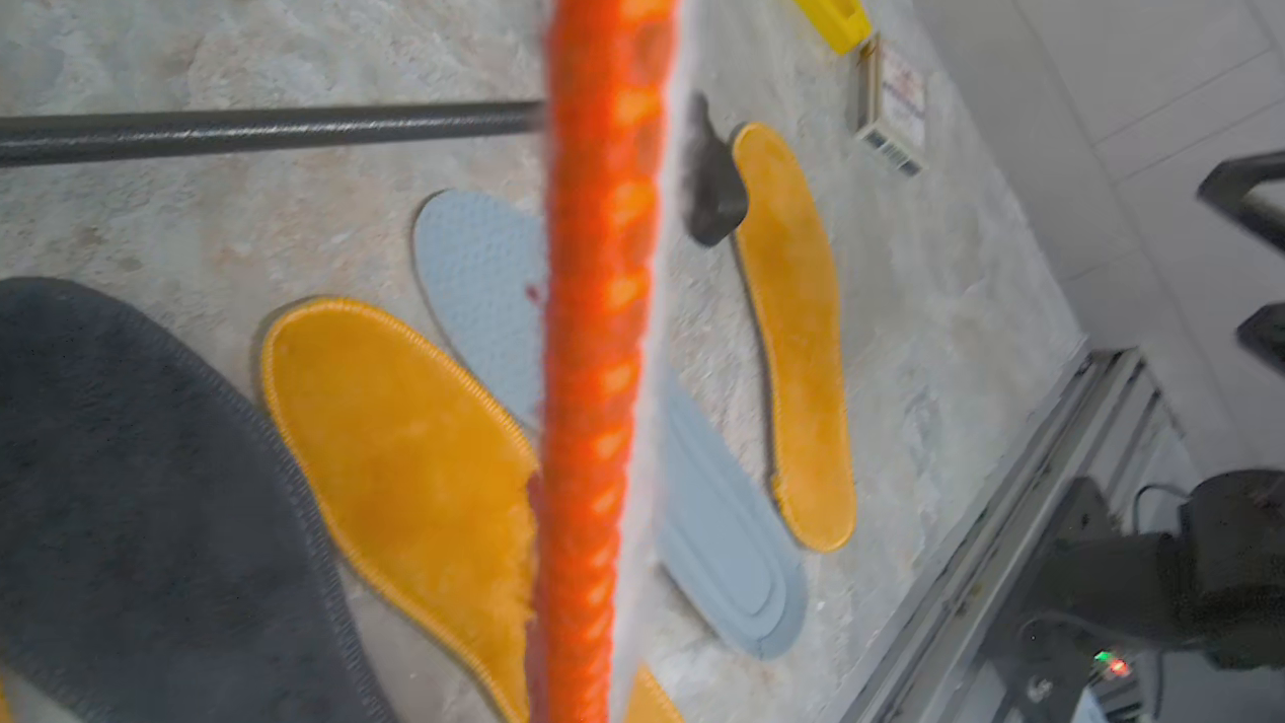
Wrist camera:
Okay, and how long is the orange-yellow insole at 786,261?
[A] 23.9 cm
[B] 43.5 cm
[C] 13.2 cm
[D] 79.0 cm
A
Distance of the orange-yellow insole at 786,261 from the lens?
[A] 72.8 cm
[B] 39.3 cm
B
